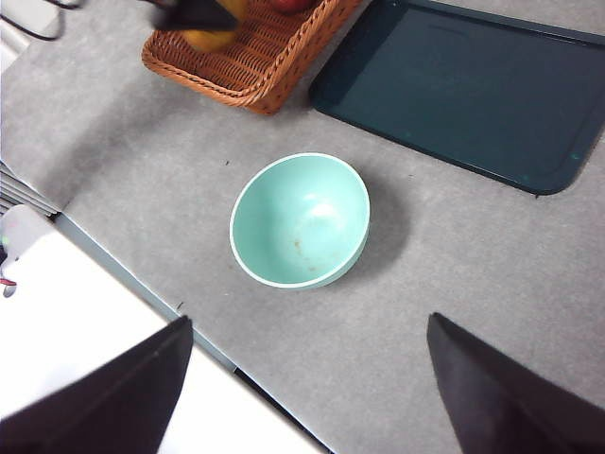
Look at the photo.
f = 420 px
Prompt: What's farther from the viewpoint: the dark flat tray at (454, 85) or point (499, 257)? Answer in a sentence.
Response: Given the dark flat tray at (454, 85) and point (499, 257), the farther one from the lens is the dark flat tray at (454, 85).

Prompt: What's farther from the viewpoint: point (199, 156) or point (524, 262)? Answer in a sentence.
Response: Given point (199, 156) and point (524, 262), the farther one from the lens is point (199, 156).

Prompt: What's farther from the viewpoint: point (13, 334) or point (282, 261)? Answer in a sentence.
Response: Given point (13, 334) and point (282, 261), the farther one from the lens is point (13, 334).

